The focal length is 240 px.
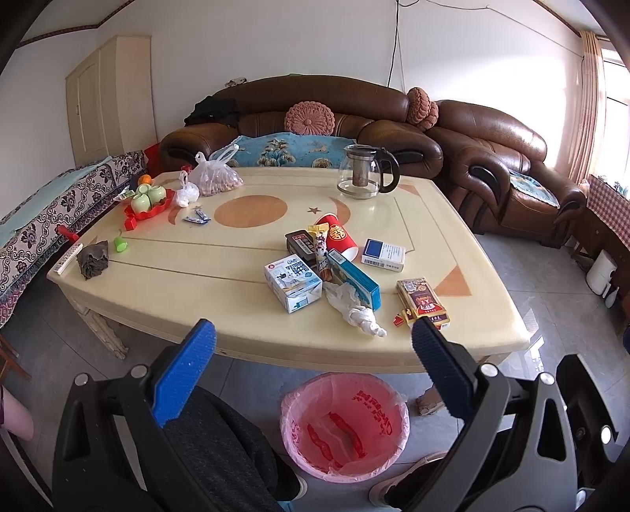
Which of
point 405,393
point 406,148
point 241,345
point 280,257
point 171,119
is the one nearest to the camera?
point 241,345

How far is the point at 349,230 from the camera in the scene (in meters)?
0.581

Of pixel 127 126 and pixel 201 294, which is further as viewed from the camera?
pixel 127 126

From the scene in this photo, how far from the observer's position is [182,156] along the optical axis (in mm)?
1408

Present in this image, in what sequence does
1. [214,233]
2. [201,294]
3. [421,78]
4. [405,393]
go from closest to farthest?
[201,294], [214,233], [405,393], [421,78]

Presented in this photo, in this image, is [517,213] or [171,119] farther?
[171,119]

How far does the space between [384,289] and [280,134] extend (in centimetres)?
142.8

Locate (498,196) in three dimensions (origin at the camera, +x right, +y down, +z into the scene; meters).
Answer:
(1.220, -0.376, 1.243)

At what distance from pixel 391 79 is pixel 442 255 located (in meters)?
1.921

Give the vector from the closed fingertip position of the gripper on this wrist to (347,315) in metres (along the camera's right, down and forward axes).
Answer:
(0.048, 0.058, 0.224)

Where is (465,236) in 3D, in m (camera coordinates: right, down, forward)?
(0.411, -0.046, 0.575)

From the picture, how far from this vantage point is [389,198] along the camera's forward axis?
74.3cm

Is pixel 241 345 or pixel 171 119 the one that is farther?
pixel 171 119

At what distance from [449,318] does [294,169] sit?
0.807 m

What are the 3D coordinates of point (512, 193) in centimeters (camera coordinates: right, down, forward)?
(128.9, -39.1, 116.5)

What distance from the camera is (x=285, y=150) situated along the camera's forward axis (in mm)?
1340

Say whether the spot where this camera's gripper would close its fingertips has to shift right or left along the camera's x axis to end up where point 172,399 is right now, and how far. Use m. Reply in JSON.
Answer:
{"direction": "left", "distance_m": 0.052}

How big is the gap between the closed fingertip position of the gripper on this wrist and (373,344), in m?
0.245

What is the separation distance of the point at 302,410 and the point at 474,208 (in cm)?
152.8

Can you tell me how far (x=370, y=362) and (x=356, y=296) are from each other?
10.8cm

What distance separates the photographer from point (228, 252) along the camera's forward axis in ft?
1.653

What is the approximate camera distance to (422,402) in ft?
1.972

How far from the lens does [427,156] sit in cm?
118.6

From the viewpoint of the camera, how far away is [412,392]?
668 mm

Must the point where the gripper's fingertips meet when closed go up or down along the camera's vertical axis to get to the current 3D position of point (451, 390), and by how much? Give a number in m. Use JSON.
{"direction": "down", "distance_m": 0.017}

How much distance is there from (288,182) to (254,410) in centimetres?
77.3

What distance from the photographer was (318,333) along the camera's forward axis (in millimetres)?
353
